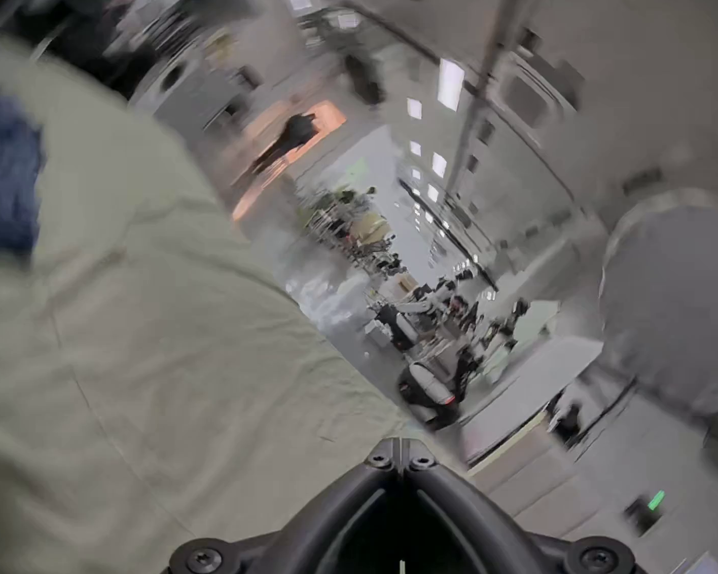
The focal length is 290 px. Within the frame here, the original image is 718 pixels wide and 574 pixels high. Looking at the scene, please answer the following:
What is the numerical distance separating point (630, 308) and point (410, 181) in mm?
5731

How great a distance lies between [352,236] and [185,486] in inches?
224.95

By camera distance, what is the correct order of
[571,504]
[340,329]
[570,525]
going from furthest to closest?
[340,329], [571,504], [570,525]

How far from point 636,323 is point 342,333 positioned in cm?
302.1

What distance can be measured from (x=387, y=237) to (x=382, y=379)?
10.754ft

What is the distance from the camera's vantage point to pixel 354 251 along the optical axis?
583.4 centimetres

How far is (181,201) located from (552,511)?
1.434 metres

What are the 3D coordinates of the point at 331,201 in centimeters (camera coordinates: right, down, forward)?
(-59.5, -178.4, 591.4)

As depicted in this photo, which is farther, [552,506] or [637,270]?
[637,270]

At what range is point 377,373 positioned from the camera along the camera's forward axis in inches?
131.47

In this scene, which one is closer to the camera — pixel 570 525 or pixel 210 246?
pixel 570 525

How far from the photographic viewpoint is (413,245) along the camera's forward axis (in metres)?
5.734

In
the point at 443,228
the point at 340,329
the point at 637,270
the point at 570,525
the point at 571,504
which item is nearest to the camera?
the point at 570,525

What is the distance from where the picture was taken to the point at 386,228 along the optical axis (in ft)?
19.015

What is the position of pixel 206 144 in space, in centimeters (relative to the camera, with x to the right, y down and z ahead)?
(-152.9, -141.4, 240.4)

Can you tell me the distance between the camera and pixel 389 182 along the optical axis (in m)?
5.699

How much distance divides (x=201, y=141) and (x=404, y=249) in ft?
13.978

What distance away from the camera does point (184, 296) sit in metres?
0.536

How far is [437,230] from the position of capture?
5653 mm

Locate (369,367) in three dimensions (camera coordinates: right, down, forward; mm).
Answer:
(118, 945, 3318)

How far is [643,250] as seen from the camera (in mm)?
723

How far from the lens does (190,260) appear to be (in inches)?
25.36

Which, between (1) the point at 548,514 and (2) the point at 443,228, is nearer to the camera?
(1) the point at 548,514
